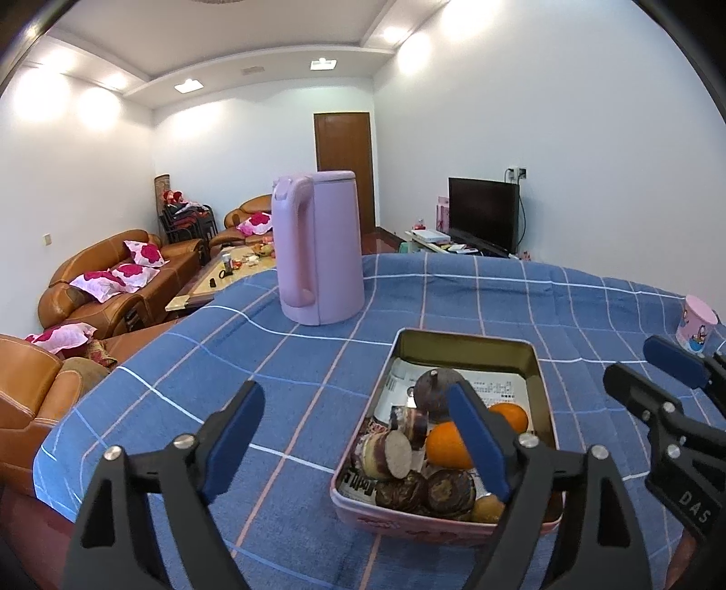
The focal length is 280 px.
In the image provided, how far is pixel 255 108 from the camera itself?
10.242 ft

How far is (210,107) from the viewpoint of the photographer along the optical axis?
292.2 cm

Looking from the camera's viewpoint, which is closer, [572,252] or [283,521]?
[283,521]

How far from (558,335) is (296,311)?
1.279 ft

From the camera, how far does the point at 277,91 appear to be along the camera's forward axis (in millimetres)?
3085

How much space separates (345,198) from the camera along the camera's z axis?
0.348 meters

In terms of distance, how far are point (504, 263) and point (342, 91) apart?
172.81 inches

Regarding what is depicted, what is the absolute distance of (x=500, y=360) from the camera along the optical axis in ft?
0.887

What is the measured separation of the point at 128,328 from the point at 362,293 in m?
1.787

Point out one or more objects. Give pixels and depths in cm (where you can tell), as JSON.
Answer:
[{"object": "short stem", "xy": [433, 373]}, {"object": "tin tray", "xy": [542, 377]}, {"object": "pink kettle", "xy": [318, 245], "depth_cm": 35.3}, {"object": "table", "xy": [318, 354], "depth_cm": 33.3}]

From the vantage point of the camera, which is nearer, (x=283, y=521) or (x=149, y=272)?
(x=283, y=521)

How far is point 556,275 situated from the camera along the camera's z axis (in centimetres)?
39.2

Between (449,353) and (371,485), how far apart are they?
0.168 metres

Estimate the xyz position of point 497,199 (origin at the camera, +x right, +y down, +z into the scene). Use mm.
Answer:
(895, -692, 1474)

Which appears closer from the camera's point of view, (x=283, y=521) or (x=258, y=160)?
(x=283, y=521)

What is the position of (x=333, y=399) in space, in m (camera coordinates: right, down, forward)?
(-0.021, 0.087, 0.260)

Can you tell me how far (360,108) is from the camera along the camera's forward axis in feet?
11.413

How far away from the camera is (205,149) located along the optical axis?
3.185 m
